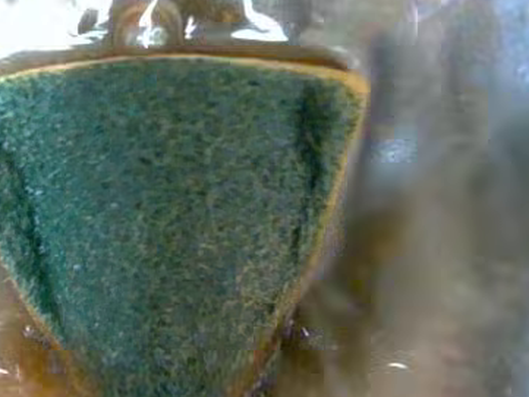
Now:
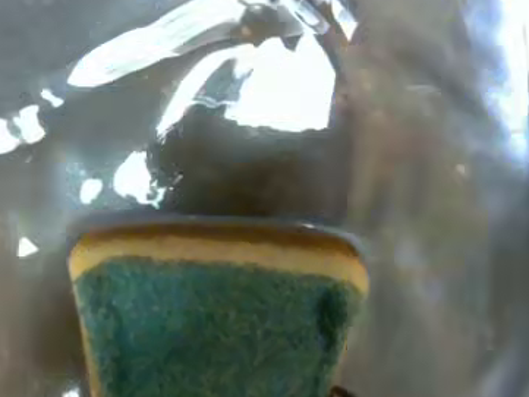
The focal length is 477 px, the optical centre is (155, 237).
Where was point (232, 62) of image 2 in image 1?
out of view
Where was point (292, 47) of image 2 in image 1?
out of view
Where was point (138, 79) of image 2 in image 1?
out of view
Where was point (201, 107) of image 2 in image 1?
out of view
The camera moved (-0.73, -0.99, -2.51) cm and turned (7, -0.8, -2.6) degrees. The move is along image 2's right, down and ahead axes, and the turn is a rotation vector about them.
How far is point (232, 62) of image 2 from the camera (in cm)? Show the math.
In image 1: out of view, so can't triangulate
Depth by eye ≈ 10.4 cm
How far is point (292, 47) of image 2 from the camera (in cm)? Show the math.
In image 1: out of view, so can't triangulate
Depth by eye ≈ 10.3 cm
